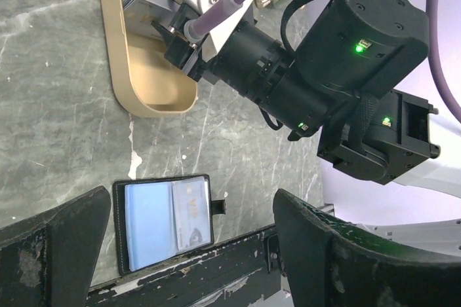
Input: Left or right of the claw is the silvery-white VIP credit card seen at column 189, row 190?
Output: left
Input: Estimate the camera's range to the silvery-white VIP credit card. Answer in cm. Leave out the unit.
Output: 39
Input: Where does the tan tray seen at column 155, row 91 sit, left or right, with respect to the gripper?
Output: left
